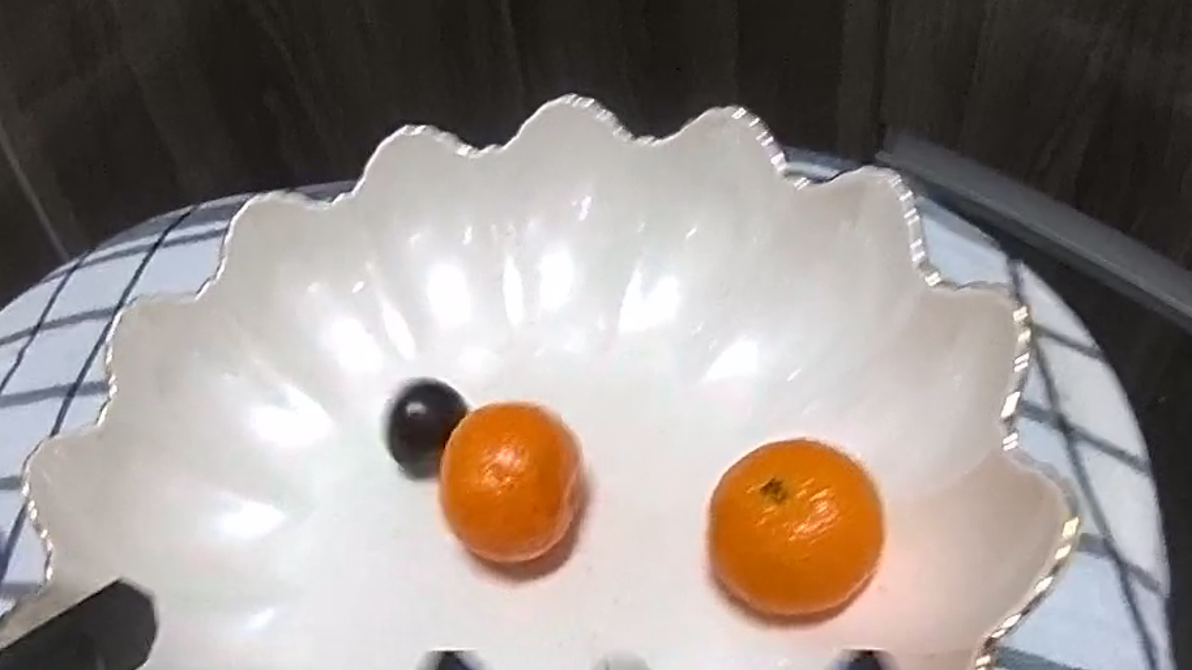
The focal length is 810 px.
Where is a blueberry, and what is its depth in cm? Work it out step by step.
Pixel: (423, 414)
Edges: (399, 466), (442, 383)
Size in the image = √((442 - 399)² + (466 - 383)²) = 93 px
Real size ≈ 3.0 cm
Distance from the camera = focal length · real size / size in the image = 810 · 3.0 / 93 = 26.1 cm
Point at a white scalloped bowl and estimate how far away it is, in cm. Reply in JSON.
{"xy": [692, 302], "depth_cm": 27.5}
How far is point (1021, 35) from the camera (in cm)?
36.3
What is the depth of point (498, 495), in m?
0.204
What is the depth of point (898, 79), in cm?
44.0
